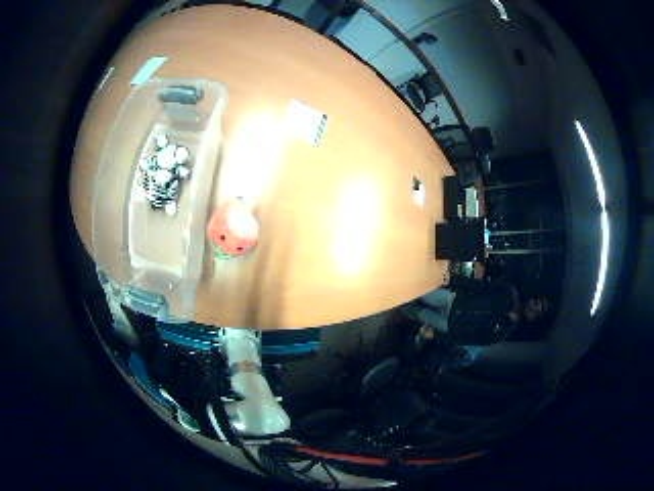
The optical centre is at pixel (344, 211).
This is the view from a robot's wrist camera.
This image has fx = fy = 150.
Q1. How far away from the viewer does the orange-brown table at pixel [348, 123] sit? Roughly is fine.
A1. Roughly 61 centimeters

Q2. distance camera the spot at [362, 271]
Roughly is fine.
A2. Roughly 60 centimeters

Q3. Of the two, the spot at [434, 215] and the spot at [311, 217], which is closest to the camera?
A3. The spot at [311, 217]

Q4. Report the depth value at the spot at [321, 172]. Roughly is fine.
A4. Roughly 52 centimeters

